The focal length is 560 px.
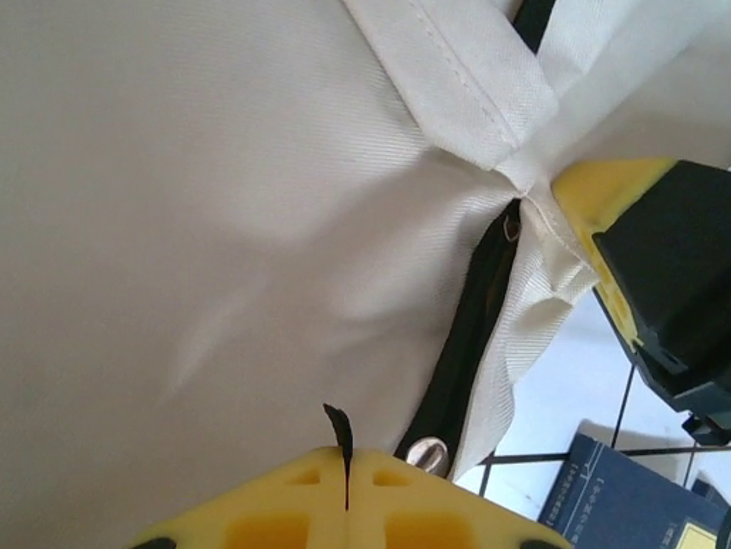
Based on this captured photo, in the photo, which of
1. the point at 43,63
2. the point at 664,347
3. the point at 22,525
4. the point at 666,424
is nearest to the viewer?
the point at 43,63

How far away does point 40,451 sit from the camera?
13.2 cm

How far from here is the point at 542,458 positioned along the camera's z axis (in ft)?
0.905

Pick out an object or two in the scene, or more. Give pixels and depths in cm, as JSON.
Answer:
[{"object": "navy book", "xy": [640, 518], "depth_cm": 30.0}]

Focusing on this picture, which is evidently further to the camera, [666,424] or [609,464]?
[666,424]

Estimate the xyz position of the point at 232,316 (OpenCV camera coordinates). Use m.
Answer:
(-0.037, 0.012, 0.153)

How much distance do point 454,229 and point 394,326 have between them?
3.8 centimetres

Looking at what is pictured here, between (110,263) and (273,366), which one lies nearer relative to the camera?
(110,263)

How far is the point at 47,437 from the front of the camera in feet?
0.434

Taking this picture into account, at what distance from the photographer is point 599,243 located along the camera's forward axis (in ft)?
0.590

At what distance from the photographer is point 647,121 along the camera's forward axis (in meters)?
0.234

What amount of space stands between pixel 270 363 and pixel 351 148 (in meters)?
0.067

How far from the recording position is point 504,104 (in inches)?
6.67

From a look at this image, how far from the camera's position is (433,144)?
175mm

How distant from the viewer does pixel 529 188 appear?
0.199 m

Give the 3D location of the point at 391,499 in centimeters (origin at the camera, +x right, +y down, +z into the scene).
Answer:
(0.3, 3.0, 7.4)

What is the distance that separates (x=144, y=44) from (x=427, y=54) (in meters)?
0.076

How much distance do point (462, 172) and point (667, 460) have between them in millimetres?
271
